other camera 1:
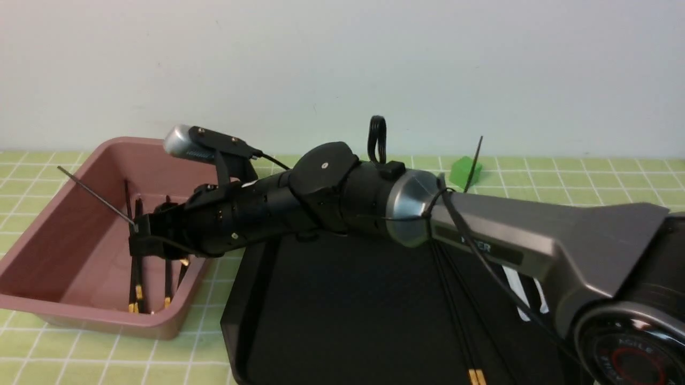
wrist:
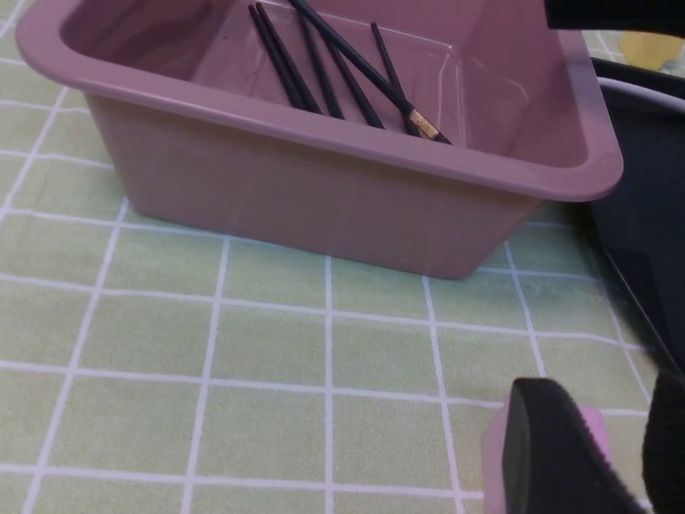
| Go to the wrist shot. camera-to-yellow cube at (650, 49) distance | 0.505 meters |
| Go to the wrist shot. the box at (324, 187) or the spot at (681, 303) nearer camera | The box at (324, 187) |
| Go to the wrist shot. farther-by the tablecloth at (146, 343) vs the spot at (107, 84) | 0.042 meters |
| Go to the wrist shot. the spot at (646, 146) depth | 0.441 meters |
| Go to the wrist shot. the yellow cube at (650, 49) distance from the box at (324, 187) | 0.381 meters |
